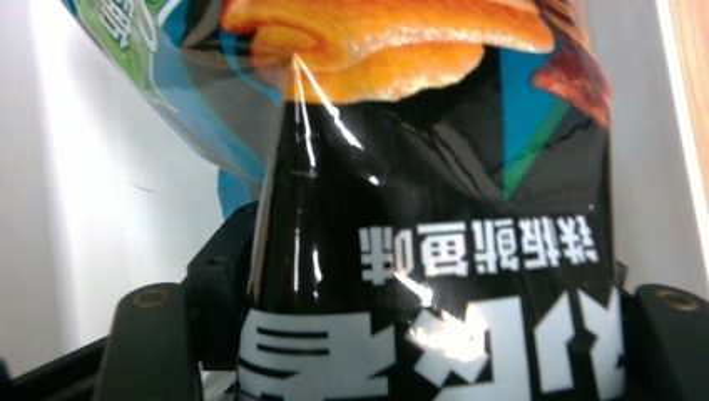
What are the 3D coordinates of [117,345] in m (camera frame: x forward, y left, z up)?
(0.061, 0.040, -0.025)

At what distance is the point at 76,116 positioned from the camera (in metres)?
0.129

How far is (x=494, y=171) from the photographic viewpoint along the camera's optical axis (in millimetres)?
59

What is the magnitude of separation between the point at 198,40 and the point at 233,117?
16 mm

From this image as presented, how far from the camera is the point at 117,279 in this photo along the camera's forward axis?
0.129 m

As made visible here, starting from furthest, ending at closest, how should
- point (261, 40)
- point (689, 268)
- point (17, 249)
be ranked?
1. point (689, 268)
2. point (17, 249)
3. point (261, 40)

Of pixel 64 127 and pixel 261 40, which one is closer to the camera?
pixel 261 40

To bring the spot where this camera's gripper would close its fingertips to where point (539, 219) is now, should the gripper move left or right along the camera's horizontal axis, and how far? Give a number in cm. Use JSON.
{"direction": "right", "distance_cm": 2.2}

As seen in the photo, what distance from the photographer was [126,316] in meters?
0.069

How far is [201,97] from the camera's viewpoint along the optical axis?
6.8 cm

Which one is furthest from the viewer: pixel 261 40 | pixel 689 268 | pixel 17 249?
pixel 689 268

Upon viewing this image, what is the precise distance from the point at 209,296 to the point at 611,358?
78 mm

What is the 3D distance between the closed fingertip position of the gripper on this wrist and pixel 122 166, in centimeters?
9.8

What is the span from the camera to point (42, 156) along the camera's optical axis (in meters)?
0.123

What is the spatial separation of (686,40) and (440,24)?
0.962ft

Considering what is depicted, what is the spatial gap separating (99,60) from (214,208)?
0.223 ft

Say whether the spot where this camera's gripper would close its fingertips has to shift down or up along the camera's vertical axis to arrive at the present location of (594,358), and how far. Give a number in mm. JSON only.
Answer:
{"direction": "down", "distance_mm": 20}

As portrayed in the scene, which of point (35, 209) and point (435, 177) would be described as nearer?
point (435, 177)

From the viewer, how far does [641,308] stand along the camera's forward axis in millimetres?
72

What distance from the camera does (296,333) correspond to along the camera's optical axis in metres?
0.055

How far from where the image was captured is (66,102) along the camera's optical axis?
128 mm

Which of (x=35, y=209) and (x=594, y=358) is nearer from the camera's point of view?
(x=594, y=358)

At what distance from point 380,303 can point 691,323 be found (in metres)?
0.061

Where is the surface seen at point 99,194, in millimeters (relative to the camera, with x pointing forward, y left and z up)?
(129, 91, 2)

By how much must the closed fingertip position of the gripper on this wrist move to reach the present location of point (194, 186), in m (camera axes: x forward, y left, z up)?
(0.027, 0.070, 0.012)

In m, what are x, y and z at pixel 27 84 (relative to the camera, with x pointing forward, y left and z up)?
(0.122, 0.110, 0.039)

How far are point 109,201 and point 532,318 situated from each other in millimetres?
138
